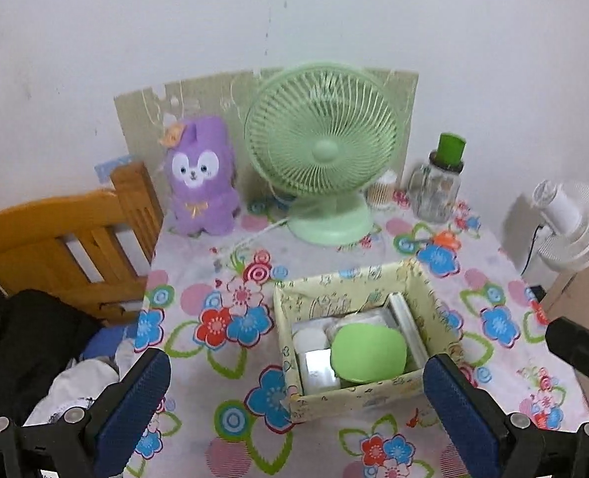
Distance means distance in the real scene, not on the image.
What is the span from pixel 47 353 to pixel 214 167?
66.2 cm

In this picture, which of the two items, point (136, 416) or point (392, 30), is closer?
point (136, 416)

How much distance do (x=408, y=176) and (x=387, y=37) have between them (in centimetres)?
34.4

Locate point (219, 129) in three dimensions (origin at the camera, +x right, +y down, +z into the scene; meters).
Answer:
(-0.140, -0.207, 0.537)

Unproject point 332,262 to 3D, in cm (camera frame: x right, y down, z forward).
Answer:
(6.7, 4.2, 54.0)

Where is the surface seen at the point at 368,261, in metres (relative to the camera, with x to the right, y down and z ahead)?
(0.134, 0.040, 0.538)

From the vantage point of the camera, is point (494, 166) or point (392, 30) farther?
point (494, 166)

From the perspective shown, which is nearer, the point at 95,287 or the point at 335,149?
the point at 335,149

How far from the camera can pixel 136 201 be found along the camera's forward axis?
0.58m

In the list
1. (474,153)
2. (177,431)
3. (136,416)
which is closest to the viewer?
(136,416)

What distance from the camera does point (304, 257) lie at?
1.802 feet

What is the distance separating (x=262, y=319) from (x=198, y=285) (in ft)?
0.45

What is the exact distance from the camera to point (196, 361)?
0.40 m

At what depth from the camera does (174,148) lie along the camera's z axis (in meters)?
0.53

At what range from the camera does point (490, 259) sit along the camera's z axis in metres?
0.53

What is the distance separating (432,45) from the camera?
48.8 centimetres

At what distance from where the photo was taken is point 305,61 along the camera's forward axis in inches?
19.77

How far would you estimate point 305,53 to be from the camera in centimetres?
49.1

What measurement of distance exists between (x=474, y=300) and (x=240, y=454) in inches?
17.48

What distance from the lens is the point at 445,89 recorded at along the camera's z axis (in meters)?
0.56

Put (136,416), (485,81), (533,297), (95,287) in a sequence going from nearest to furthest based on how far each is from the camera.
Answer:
(136,416)
(533,297)
(485,81)
(95,287)

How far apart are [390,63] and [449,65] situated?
0.14 m

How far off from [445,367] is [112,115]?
65.4 cm
